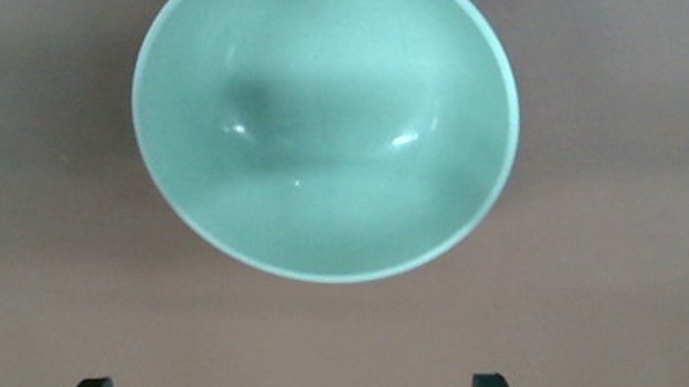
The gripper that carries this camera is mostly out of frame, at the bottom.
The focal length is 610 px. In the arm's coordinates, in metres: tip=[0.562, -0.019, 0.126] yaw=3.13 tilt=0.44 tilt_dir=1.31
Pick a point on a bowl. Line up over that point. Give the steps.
Bowl: pixel (324, 105)
Going straight down, the gripper lands at: (338, 159)
Gap right in the picture ≈ -0.006 m
Gap up in the picture ≈ 0.023 m
Picture right, in the arm's axes = (cos(yaw), sin(yaw)) = (cos(3.13), sin(3.13)) = (-1.000, 0.012)
Picture up, in the arm's axes = (-sin(yaw), cos(yaw)) = (-0.012, -1.000)
Move = gap right × picture right + gap up × picture up = -0.006 × (-1.000, 0.012) + 0.023 × (-0.012, -1.000) = (0.006, -0.023) m
Goal = tip + move = (0.562, -0.019) + (0.006, -0.023) = (0.568, -0.042) m
Distance to move = √(0.006² + (-0.023)²) = 0.024 m
Lined up already (within 0.02 m)? 0.024 ≥ 0.02, so no
